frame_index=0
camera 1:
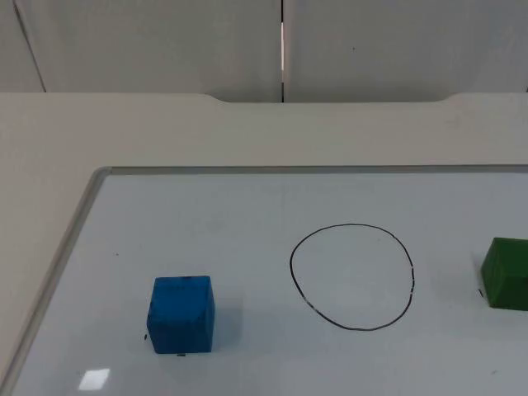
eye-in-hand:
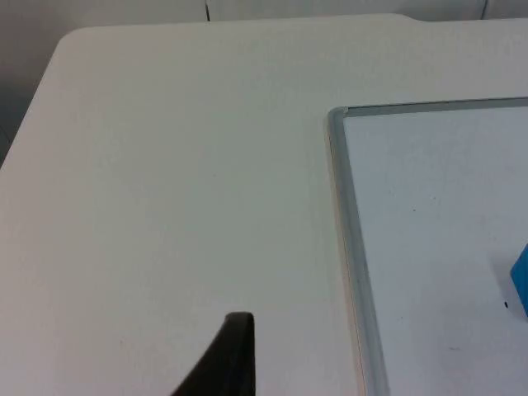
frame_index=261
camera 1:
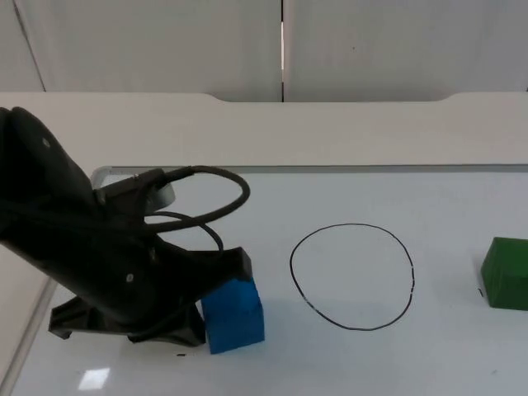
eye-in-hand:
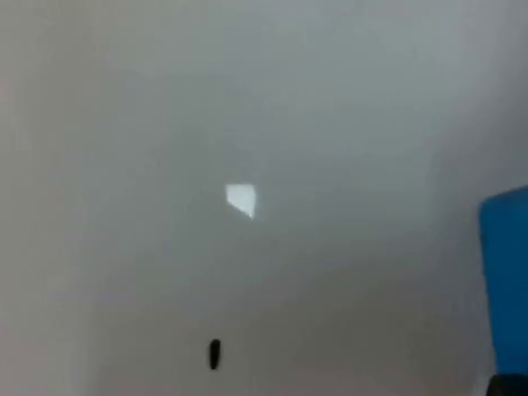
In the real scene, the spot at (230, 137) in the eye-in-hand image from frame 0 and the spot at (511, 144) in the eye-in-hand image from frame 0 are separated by 30.0 cm, point to point.
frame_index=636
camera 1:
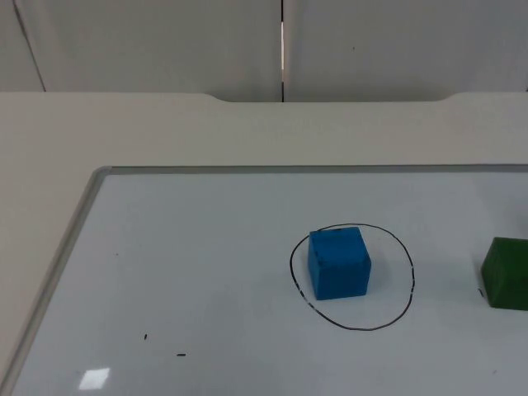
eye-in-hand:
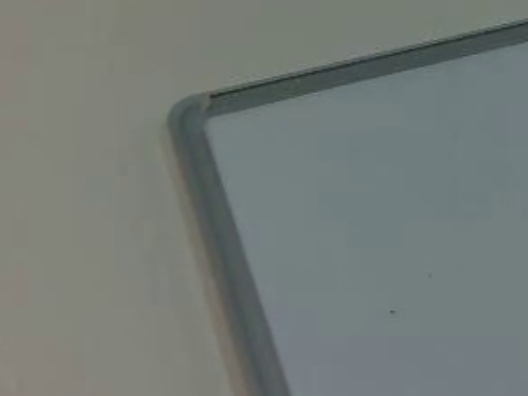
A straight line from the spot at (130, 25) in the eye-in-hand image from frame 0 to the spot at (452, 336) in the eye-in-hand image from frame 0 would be 59.6 cm long.
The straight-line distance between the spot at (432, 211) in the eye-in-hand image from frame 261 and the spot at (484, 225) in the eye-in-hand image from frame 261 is 1.1 cm.
